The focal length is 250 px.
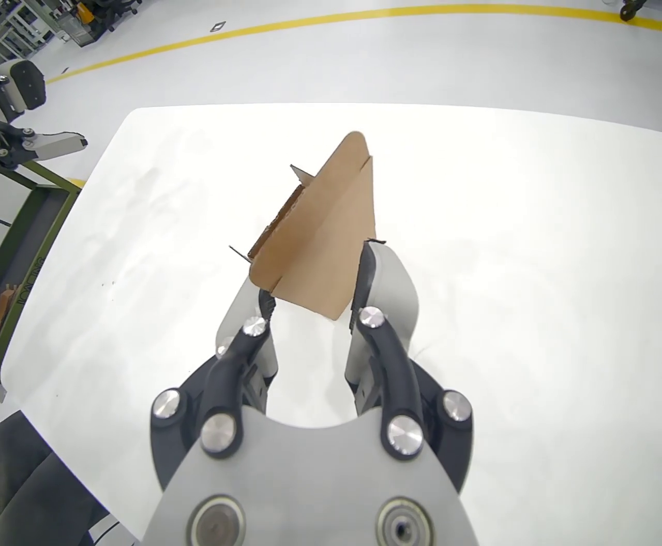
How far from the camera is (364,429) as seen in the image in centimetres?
5.8

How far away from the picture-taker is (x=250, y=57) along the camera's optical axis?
1.514 meters

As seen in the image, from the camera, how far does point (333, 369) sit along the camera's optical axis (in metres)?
0.246

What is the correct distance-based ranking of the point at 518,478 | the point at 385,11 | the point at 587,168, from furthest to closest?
the point at 385,11 > the point at 587,168 > the point at 518,478

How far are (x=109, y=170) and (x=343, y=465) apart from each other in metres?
0.618

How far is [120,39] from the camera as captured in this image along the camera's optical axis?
7.064 ft

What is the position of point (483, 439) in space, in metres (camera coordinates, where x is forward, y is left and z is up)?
(0.193, -0.133, -0.152)

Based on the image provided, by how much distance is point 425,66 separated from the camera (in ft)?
3.819

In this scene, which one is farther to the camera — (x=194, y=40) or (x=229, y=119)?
(x=194, y=40)

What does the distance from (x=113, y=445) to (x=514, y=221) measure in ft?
1.745

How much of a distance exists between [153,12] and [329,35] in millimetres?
2205

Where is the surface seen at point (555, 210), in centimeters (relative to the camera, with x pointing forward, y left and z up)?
(23.1, -23.0, 4.7)

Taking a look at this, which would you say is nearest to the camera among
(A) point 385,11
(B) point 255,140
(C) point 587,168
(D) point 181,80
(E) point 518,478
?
(E) point 518,478

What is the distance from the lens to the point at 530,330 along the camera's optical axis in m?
0.207

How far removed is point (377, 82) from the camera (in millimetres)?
1206

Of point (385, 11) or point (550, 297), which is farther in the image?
point (385, 11)

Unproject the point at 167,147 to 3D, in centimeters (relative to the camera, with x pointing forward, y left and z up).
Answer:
(42.8, 27.9, 19.7)

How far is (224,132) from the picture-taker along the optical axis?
400 mm

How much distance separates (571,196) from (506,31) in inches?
61.01

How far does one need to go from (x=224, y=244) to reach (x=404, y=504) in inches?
12.94

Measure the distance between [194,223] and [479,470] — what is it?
0.424m

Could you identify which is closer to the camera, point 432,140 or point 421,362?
point 421,362

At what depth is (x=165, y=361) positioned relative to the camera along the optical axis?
29.9 cm
